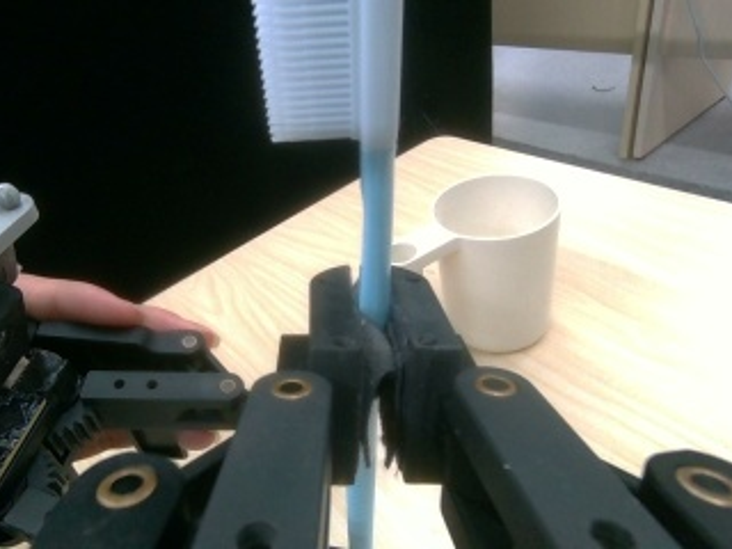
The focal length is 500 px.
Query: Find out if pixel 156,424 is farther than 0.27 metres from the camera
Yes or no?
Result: No.
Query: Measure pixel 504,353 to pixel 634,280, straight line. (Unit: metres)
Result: ~0.116 metres.
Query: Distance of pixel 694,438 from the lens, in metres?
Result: ~0.277 metres.
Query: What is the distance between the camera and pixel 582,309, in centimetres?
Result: ~36.3 centimetres.
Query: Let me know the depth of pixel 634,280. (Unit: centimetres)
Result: ~37.7 centimetres.
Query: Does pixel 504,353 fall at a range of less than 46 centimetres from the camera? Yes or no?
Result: Yes.
